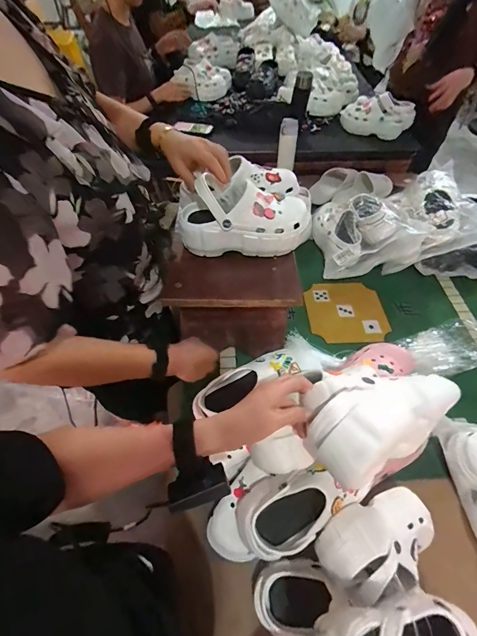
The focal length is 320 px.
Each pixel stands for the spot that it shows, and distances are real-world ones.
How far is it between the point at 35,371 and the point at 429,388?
1.655 ft

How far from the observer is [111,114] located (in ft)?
1.95

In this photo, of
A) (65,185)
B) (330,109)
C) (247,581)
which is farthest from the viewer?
(330,109)

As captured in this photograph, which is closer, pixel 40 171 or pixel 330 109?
pixel 40 171

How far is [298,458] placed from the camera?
429 millimetres

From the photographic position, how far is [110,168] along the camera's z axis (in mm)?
455

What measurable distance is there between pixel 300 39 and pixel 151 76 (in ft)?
2.48

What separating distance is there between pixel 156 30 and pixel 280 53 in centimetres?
87.4

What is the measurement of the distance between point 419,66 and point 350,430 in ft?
4.69

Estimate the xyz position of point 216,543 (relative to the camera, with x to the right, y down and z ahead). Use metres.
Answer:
(-0.036, 0.368, 0.525)

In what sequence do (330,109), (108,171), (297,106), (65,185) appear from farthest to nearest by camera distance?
(330,109)
(297,106)
(108,171)
(65,185)

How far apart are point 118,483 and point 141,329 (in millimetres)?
371

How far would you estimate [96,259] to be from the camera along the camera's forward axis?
1.646 ft

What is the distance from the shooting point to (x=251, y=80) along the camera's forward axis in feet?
4.48

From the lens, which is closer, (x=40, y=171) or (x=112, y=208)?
(x=40, y=171)

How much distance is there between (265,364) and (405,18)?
4.120ft

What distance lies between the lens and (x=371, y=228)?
0.91 metres

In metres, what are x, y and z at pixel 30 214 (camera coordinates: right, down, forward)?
(-0.227, -0.114, 0.351)

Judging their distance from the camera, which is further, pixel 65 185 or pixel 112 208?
pixel 112 208

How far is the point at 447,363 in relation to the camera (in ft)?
2.46

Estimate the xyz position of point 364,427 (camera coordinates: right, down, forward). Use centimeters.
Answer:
(13.0, 11.4, 33.3)

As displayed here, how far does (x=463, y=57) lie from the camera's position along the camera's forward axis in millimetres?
1149

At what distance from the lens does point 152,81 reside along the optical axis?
1457 mm
